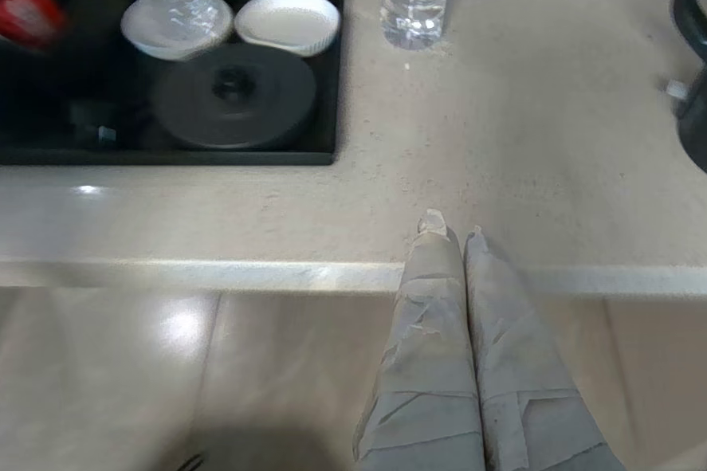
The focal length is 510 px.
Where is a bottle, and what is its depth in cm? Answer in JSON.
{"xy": [412, 29], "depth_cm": 49.9}
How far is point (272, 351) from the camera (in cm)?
124.6
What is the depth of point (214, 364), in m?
1.232
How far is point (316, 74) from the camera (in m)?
0.463
